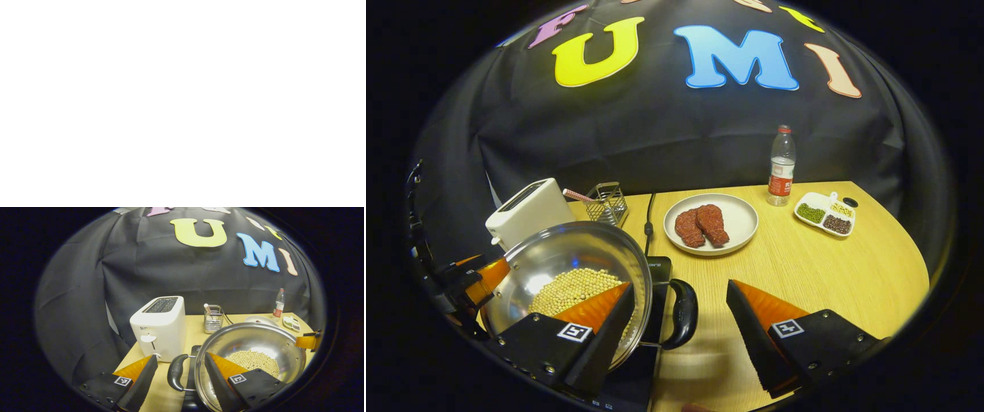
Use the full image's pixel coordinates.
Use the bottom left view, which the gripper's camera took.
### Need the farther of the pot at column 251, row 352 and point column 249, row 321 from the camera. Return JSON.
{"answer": "point column 249, row 321"}

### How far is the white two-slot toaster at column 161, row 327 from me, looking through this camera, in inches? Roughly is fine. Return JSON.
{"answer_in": 8}

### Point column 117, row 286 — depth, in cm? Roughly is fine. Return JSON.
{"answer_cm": 50}

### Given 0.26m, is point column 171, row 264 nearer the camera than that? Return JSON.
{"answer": false}

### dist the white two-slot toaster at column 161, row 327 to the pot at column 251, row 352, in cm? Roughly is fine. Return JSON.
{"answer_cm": 27}

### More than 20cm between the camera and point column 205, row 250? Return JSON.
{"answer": true}

